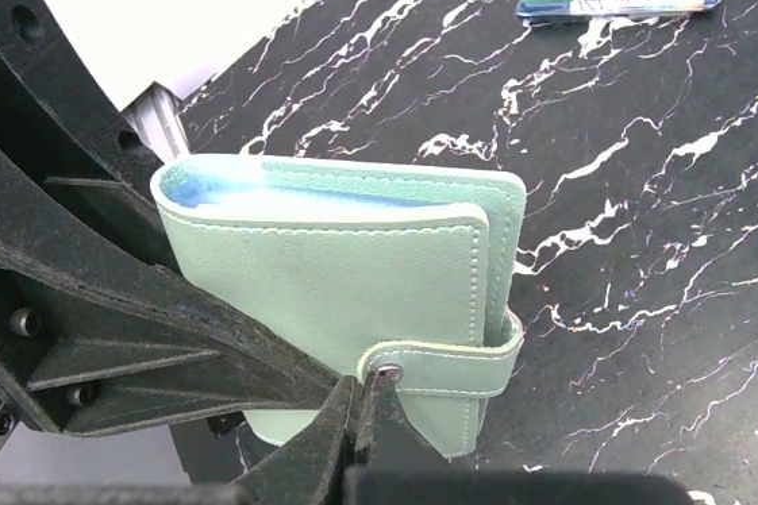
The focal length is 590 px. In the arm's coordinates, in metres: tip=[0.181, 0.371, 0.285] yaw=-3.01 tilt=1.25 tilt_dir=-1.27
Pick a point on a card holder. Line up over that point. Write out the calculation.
Card holder: pixel (358, 251)
Where the gripper would land: (561, 466)
Offset right in the image ~ 0.017 m (measured parallel to the ground, though from here the point appears left of the landing spot)
Offset up in the image ~ 0.019 m
Image right, in the arm's axes = (cos(yaw), sin(yaw)) = (cos(-3.01), sin(-3.01)) = (-0.991, -0.131)
Image up, in the arm's axes = (-sin(yaw), cos(yaw)) = (0.131, -0.991)
Move = offset right * image right + offset up * image up = 0.017 * (-0.991, -0.131) + 0.019 * (0.131, -0.991) = (-0.014, -0.021) m
Target = tip + move = (0.181, 0.371) + (-0.014, -0.021) = (0.167, 0.350) m
Length of the move = sqrt((-0.014)**2 + (-0.021)**2) = 0.025 m
Lined up already (within 0.02 m)? 0.025 >= 0.02, so no
